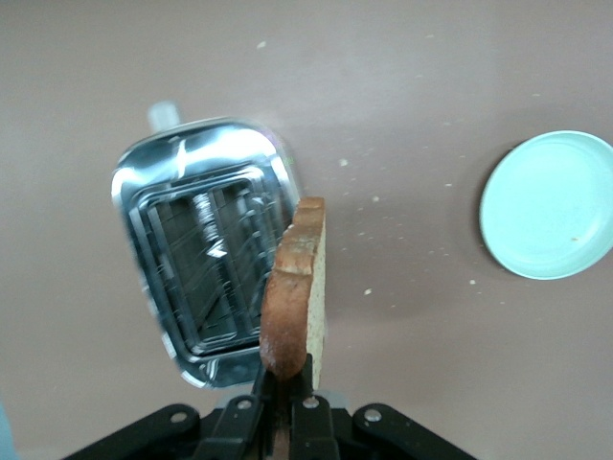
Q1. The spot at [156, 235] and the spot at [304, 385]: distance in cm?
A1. 23.7cm

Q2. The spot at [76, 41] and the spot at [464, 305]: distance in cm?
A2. 62.2cm

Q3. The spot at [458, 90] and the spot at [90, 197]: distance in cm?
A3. 50.5cm

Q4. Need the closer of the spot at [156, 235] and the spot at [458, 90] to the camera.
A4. the spot at [156, 235]

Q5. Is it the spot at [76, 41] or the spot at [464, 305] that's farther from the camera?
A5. the spot at [464, 305]

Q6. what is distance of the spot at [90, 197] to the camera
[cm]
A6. 49.7cm

